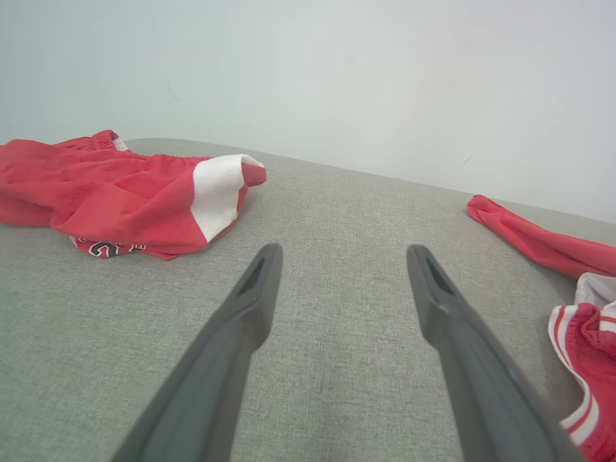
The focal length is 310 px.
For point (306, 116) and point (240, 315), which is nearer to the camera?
point (240, 315)

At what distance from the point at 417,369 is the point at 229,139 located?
566mm

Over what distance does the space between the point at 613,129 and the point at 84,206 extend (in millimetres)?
814

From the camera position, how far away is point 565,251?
26.9 cm

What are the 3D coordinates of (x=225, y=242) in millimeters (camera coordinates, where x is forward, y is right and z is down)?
(261, -67, 10)

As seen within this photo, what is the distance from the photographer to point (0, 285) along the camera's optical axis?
8.43 inches

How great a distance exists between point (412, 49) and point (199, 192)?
47.7cm

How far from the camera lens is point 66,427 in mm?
151

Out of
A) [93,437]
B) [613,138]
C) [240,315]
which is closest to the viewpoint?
[240,315]

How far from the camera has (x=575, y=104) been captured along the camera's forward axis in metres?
0.52

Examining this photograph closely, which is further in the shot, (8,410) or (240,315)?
(8,410)

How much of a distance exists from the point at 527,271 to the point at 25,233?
0.44m

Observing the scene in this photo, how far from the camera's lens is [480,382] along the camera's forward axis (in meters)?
0.06

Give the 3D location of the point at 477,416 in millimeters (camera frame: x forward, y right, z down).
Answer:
(57, 34, 37)

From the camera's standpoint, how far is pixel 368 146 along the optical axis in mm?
602

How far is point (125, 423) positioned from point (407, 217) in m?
0.29

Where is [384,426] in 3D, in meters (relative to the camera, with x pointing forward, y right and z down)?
(0.161, 0.042, 0.107)

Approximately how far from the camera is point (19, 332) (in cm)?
18.7

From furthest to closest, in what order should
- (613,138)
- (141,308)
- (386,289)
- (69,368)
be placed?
(613,138) → (386,289) → (141,308) → (69,368)

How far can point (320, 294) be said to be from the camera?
226 mm

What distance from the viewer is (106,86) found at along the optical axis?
0.61 metres

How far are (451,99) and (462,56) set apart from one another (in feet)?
0.23

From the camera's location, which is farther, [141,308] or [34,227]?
[34,227]
